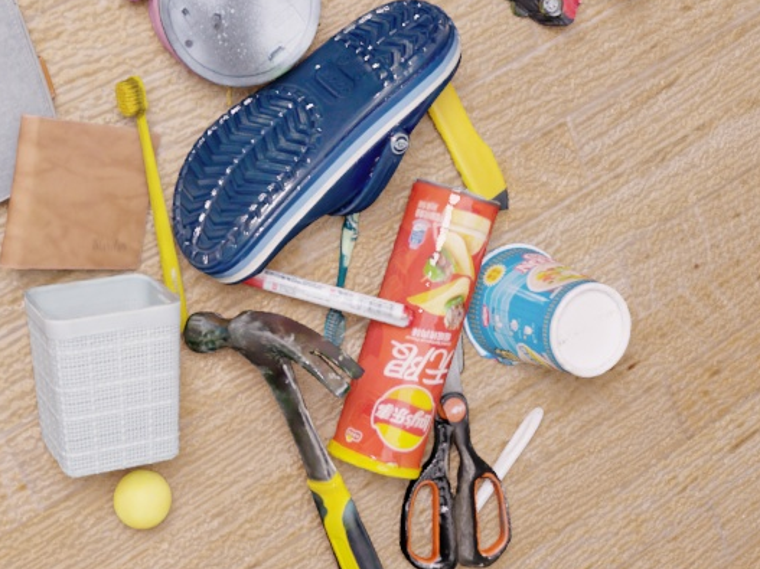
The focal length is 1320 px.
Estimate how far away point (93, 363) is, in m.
0.841
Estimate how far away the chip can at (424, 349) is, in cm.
98.6
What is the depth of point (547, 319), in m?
0.963
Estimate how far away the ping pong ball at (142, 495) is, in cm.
92.5
